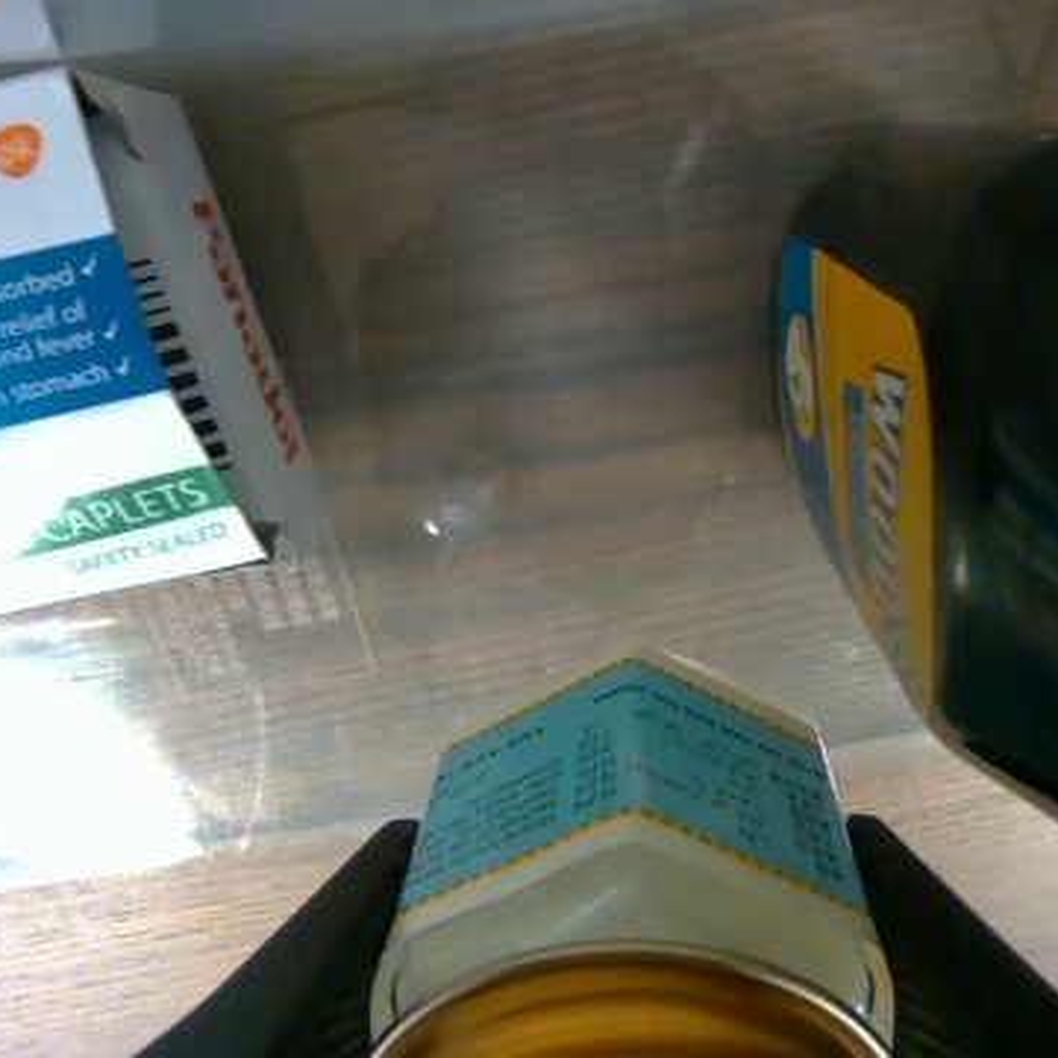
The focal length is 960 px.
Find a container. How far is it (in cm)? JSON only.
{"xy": [630, 827], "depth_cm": 7.3}
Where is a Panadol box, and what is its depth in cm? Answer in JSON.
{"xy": [4, 442], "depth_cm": 9.1}
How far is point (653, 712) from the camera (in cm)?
8.4
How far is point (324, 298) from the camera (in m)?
0.122
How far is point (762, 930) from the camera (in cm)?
7.1
